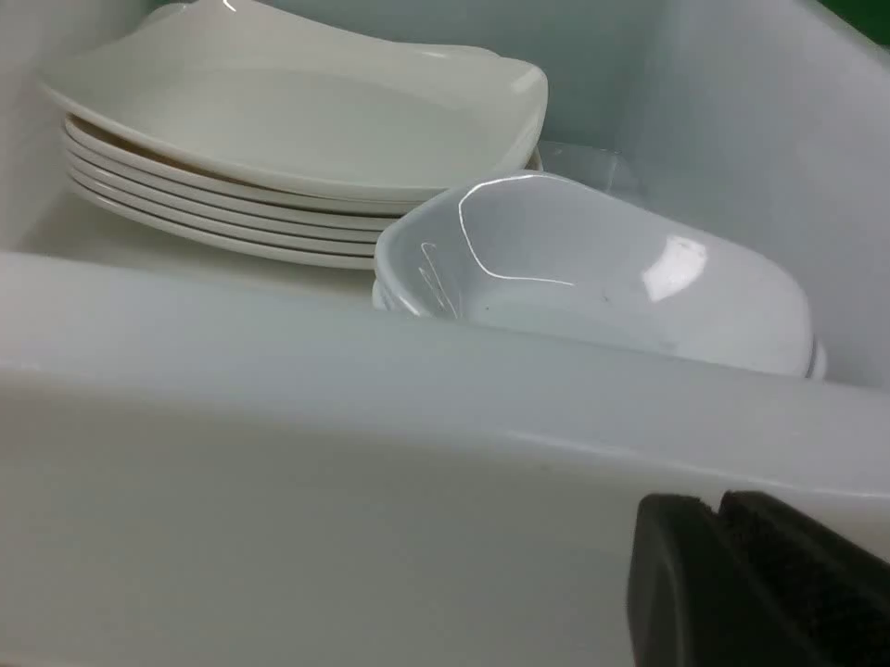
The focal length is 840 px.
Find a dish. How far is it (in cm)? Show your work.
Position in the image: (173, 89)
Opposite edges: (83, 53), (529, 155)
Span in pixels = √((529 - 83)² + (155 - 53)²) = 458 px
Actual span ≈ 24.2 cm
Depth = focal length × actual span / span in pixels = 840 × 24.2 / 458 = 44.4 cm
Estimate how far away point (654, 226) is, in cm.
30.0
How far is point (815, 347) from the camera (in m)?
0.247
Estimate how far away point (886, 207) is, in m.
0.299
